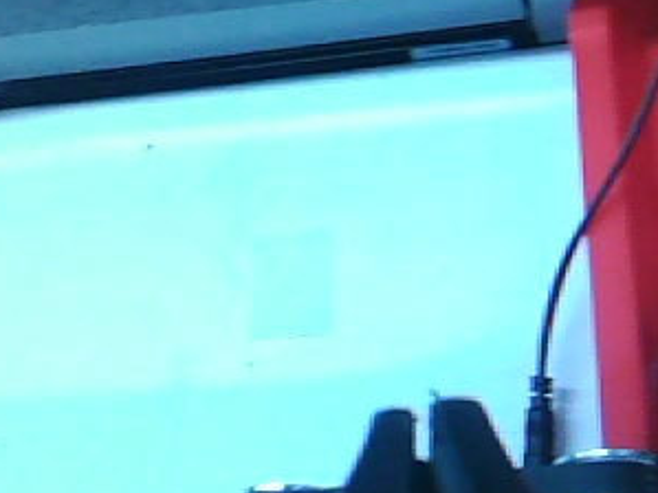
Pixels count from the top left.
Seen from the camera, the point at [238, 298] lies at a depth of 394 millimeters.
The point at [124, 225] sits 423 millimeters from the camera.
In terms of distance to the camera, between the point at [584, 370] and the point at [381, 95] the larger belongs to the point at [381, 95].
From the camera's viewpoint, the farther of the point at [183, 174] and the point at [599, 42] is the point at [183, 174].
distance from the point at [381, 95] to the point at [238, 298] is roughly 95 millimeters
